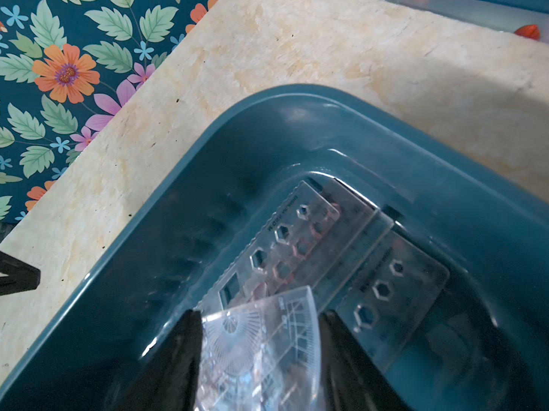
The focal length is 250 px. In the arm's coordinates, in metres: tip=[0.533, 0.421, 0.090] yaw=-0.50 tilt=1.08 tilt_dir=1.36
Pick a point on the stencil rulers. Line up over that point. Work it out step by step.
Stencil rulers: pixel (297, 241)
Where the gripper would land: (312, 331)
Error right in the picture ≈ -0.004 m
Error up in the picture ≈ 0.050 m
Picture right, in the arm's axes = (cos(yaw), sin(yaw)) = (cos(-0.50), sin(-0.50)) = (0.878, -0.479)
Picture up, in the arm's axes = (-sin(yaw), cos(yaw)) = (0.479, 0.878)
Move = error right × picture right + error up × picture up = -0.004 × (0.878, -0.479) + 0.050 × (0.479, 0.878) = (0.020, 0.046) m
New position = tip + move = (0.533, 0.421) + (0.020, 0.046) = (0.553, 0.467) m
Length of the move = √(0.020² + 0.046²) = 0.050 m
Lined up already (within 0.02 m)? 0.050 ≥ 0.02, so no
